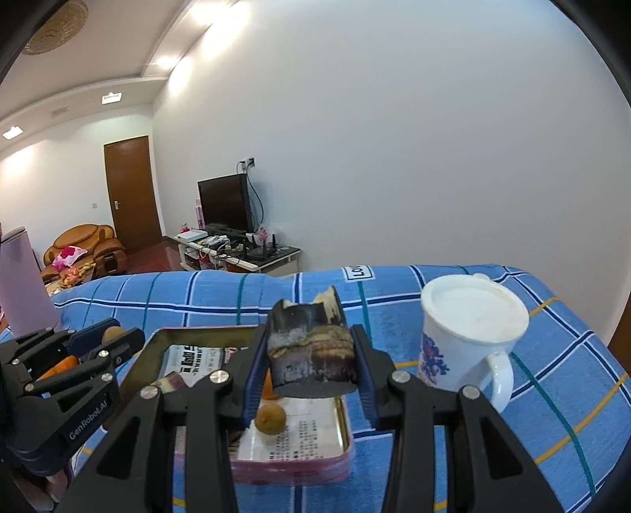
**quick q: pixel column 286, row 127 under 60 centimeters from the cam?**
no

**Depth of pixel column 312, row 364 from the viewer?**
8 centimeters

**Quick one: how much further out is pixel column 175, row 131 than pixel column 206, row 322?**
221 centimeters

